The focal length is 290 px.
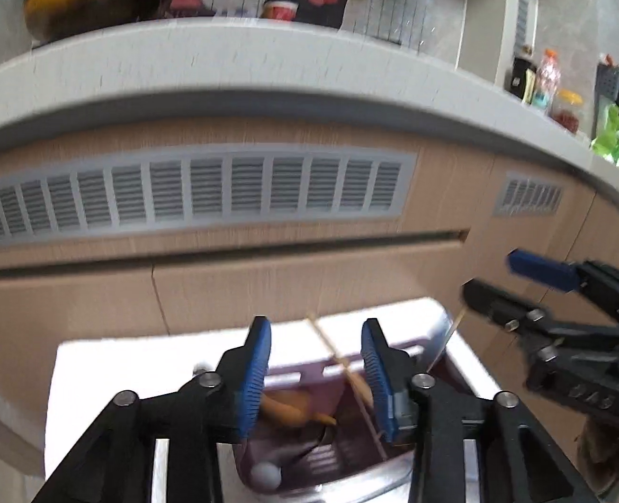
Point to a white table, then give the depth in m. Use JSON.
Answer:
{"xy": [123, 363], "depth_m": 0.275}

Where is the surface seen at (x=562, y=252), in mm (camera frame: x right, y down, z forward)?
(648, 5, 538)

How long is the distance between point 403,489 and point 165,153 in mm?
381

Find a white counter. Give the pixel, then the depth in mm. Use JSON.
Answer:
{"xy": [218, 65], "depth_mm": 173}

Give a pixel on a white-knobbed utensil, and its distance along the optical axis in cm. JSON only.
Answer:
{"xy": [265, 474], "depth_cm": 13.6}

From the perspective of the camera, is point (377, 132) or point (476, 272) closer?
point (377, 132)

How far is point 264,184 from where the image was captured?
0.266 metres

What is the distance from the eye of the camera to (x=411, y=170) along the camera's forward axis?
309 millimetres

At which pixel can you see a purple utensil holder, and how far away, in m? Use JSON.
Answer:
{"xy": [298, 375], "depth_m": 0.200}

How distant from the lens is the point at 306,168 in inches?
10.66

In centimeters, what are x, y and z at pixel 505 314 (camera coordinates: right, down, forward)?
(10.2, 3.4, 12.5)

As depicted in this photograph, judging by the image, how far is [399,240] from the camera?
0.385 metres

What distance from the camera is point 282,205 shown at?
285 millimetres

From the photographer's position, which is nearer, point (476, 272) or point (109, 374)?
point (109, 374)

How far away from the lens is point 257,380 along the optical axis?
0.095 metres

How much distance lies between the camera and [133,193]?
0.227 m

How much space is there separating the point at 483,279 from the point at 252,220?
1.554ft

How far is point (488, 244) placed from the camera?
44.8cm

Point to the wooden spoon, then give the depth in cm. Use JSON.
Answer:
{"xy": [289, 408], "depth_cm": 20.3}

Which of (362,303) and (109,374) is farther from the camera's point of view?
(362,303)

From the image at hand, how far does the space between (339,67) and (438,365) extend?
10.64 inches

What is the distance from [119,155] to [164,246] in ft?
0.336
